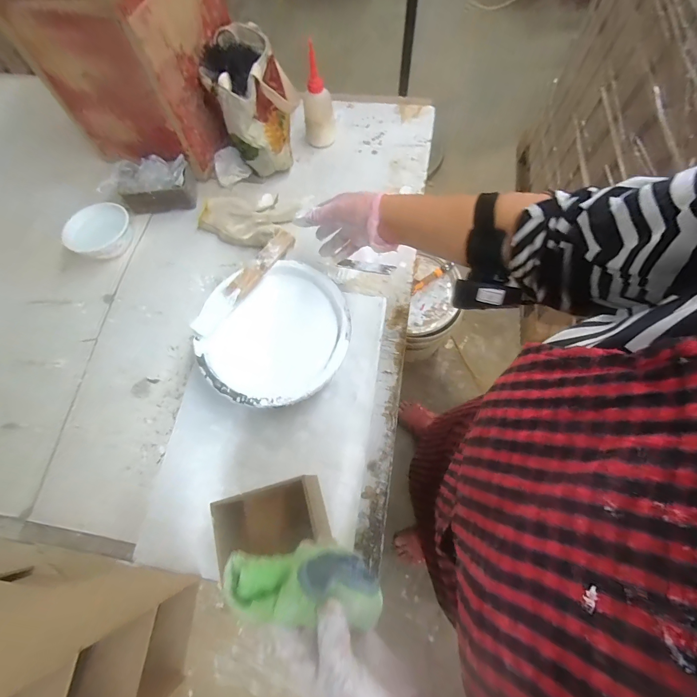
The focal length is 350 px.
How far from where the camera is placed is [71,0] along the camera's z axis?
0.48 metres

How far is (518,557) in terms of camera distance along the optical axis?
0.596ft

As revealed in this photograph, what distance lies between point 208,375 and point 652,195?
1.609ft

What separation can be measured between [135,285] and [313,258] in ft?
1.06

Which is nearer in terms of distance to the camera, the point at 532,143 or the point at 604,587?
the point at 604,587

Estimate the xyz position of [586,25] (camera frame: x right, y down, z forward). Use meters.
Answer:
(0.705, -0.957, 1.049)

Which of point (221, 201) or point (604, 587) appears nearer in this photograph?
point (604, 587)

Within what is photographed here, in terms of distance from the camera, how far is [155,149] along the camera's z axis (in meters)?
0.69

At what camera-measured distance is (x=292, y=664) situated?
0.27m

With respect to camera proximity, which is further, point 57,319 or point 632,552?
point 57,319

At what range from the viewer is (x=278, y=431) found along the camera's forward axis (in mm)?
531

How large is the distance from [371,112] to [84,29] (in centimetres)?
51.8

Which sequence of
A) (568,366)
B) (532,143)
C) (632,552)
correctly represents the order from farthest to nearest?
(532,143), (568,366), (632,552)

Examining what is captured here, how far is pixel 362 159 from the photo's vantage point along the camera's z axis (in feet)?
2.45

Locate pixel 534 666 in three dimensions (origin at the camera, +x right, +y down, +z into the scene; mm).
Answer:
(87, 149, 165)

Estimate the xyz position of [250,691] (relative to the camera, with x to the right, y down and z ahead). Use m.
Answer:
(-0.118, 0.414, 0.428)

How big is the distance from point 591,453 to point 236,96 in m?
0.70

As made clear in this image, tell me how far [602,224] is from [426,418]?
957 millimetres

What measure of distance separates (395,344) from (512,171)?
1.56 meters

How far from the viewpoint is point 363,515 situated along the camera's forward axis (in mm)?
498

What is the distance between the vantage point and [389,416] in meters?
0.54

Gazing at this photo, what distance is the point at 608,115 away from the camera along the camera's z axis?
89.5 cm

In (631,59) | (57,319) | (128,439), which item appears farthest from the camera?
(631,59)
